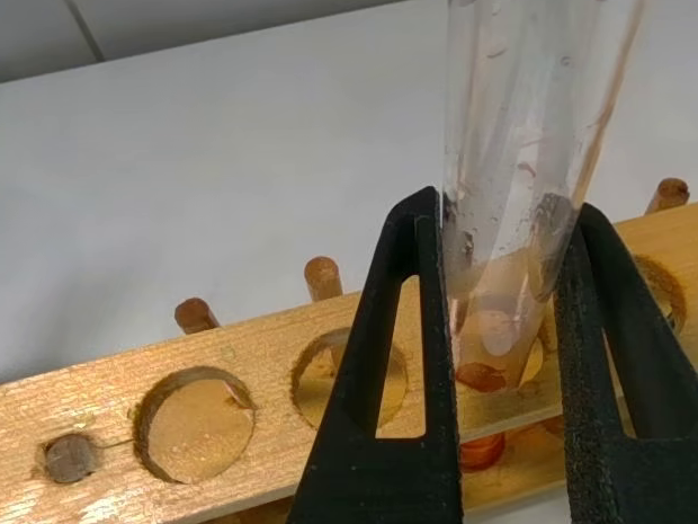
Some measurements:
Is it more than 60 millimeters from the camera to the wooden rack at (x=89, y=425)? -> yes
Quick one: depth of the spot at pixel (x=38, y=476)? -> From the look of it, the spot at pixel (x=38, y=476) is 139 millimeters from the camera.
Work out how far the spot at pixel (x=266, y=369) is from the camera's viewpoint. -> The spot at pixel (x=266, y=369) has a depth from the camera of 144 millimeters.
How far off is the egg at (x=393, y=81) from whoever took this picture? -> I don't see an egg.
